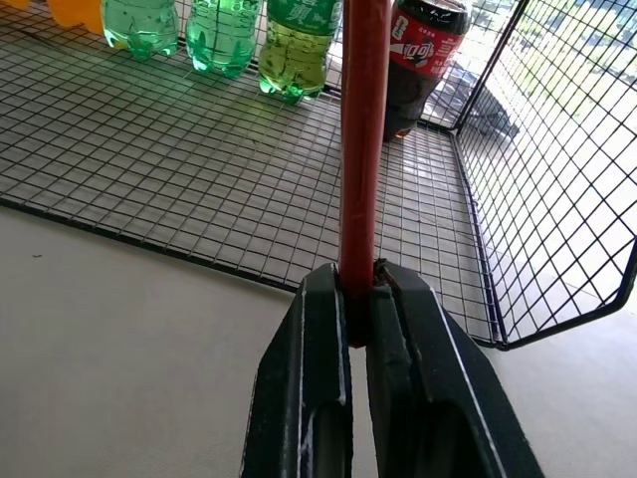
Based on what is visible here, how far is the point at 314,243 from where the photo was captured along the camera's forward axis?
0.771 ft

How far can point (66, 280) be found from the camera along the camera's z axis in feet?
0.573

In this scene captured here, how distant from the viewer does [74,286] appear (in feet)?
0.570

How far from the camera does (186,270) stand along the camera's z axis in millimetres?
197

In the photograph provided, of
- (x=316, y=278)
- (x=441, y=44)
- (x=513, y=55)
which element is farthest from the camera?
(x=513, y=55)

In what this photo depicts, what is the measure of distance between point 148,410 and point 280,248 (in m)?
0.107

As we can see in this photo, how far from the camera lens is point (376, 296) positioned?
0.079 metres

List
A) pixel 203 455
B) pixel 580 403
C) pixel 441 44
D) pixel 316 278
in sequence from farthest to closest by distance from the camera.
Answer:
pixel 441 44, pixel 580 403, pixel 203 455, pixel 316 278

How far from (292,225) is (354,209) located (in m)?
0.165

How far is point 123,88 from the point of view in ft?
0.993

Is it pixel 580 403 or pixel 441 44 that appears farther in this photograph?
pixel 441 44

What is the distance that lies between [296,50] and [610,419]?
0.318 meters

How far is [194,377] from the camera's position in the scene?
159 millimetres

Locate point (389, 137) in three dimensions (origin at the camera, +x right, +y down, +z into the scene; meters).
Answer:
(0.068, -0.088, 0.351)

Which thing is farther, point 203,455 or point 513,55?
point 513,55

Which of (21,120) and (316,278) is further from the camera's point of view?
(21,120)

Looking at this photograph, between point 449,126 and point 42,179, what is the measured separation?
0.352 m

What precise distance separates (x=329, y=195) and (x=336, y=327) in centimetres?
21.0

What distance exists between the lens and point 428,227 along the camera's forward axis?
10.94 inches

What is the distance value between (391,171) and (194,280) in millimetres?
193

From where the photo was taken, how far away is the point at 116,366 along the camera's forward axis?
15.3 centimetres

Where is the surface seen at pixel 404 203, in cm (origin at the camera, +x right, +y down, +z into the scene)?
(6.8, -2.5, 29.4)

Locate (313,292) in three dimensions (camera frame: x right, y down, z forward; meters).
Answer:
(0.000, 0.011, 0.079)
